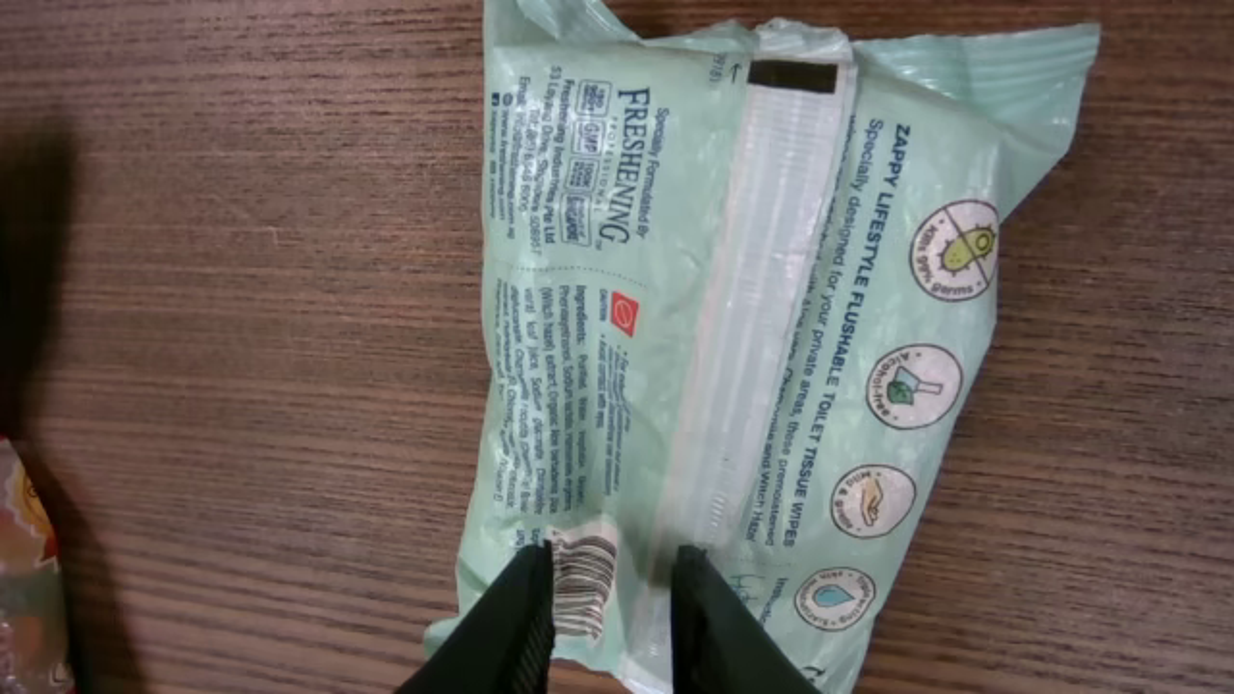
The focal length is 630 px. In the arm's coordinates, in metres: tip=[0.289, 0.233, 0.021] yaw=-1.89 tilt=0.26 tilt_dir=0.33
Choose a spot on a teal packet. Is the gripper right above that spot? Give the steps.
Teal packet: pixel (756, 184)
Spot straight below the gripper: (618, 546)
Gap right in the image ≈ 0.019 m
Gap up in the image ≈ 0.057 m
Image right, in the arm's axes = (cos(yaw), sin(yaw)) = (cos(-1.89), sin(-1.89)) = (-0.314, -0.949)
Image up, in the arm's axes = (-sin(yaw), cos(yaw)) = (0.949, -0.314)
Move = gap right × image right + gap up × image up = 0.019 × (-0.314, -0.949) + 0.057 × (0.949, -0.314) = (0.048, -0.036) m
Target = tip + move = (0.289, 0.233) + (0.048, -0.036) = (0.337, 0.197) m
Length of the move = √(0.048² + (-0.036)²) = 0.060 m
Lined up (within 0.02 m)? 0.060 ≥ 0.02, so no
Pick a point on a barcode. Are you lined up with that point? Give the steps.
Barcode: pixel (585, 558)
Spot straight below the gripper: (618, 546)
Gap right in the image ≈ -0.006 m
Gap up in the image ≈ -0.004 m
Image right, in the arm's axes = (cos(yaw), sin(yaw)) = (cos(-1.89), sin(-1.89)) = (-0.314, -0.949)
Image up, in the arm's axes = (-sin(yaw), cos(yaw)) = (0.949, -0.314)
Move = gap right × image right + gap up × image up = -0.006 × (-0.314, -0.949) + (-0.004) × (0.949, -0.314) = (-0.002, 0.007) m
Target = tip + move = (0.289, 0.233) + (-0.002, 0.007) = (0.287, 0.240) m
Length of the move = √((-0.002)² + 0.007²) = 0.007 m
Lined up (within 0.02 m)? 0.007 < 0.02, so yes
